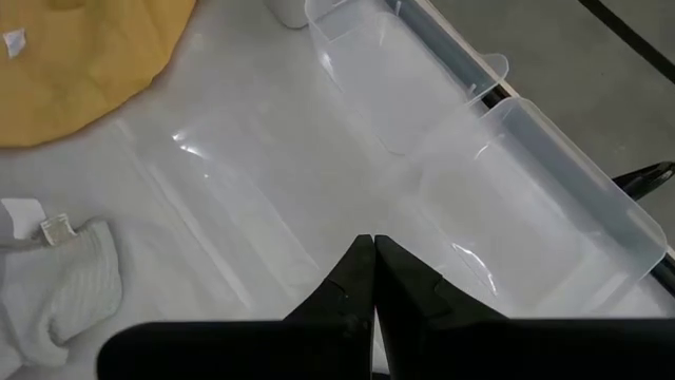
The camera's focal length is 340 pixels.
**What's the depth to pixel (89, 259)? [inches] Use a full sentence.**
From where the picture was taken, pixel (89, 259) is about 13.6 inches away.

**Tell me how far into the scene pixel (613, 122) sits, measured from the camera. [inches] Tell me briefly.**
The camera sees pixel (613, 122) at a depth of 51.5 inches.

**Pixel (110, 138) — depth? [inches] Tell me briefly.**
The range from the camera to pixel (110, 138) is 16.0 inches.

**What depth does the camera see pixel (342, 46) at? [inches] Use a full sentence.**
In this image, the depth of pixel (342, 46) is roughly 17.4 inches.

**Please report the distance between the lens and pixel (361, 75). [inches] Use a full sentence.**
The distance between the camera and pixel (361, 75) comes out to 17.0 inches.

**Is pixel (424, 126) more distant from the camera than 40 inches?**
no

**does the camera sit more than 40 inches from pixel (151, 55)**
no

